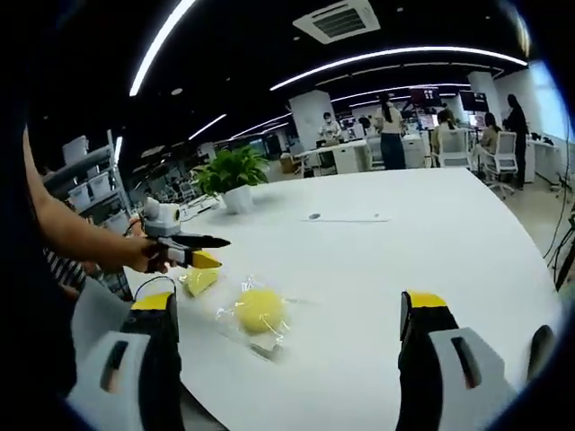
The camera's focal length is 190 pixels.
How far into the scene is the spot at (315, 262), counting from the camera?
Roughly 41.2 cm from the viewpoint.
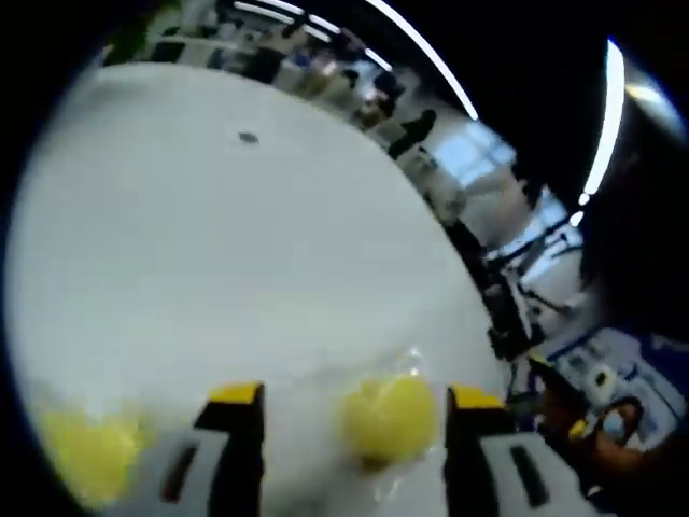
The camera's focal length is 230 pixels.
How far into the scene is the white table at (215, 236), counting from the camera?
Roughly 16.4 cm from the viewpoint.
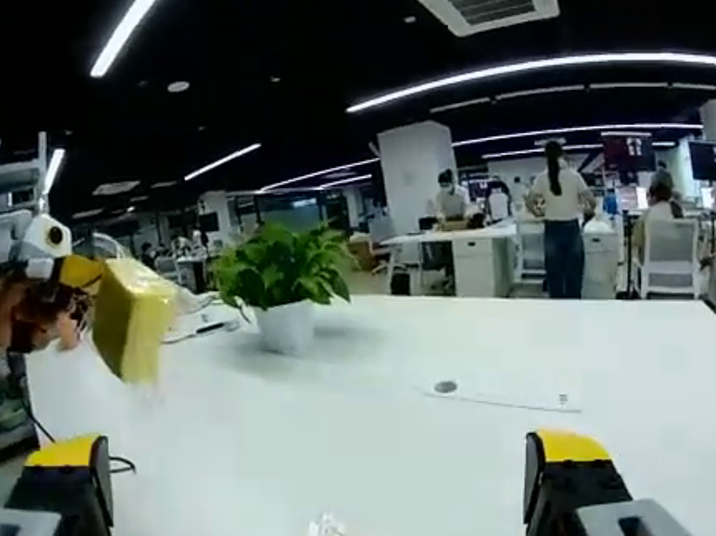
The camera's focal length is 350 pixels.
How far into the scene is the potted plant at (282, 280), counting from the camera?
Roughly 81.0 cm from the viewpoint.
